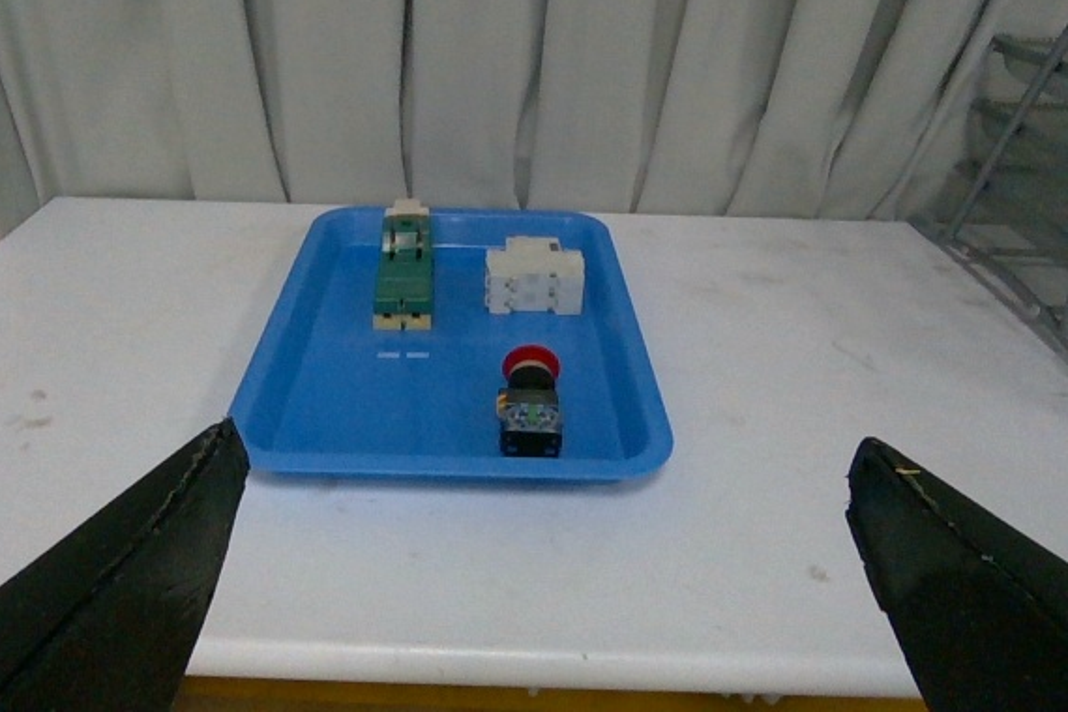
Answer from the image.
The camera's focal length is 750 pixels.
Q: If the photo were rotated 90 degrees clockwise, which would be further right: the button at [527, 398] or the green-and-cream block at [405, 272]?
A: the green-and-cream block
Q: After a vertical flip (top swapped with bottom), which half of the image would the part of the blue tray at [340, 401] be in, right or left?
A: left
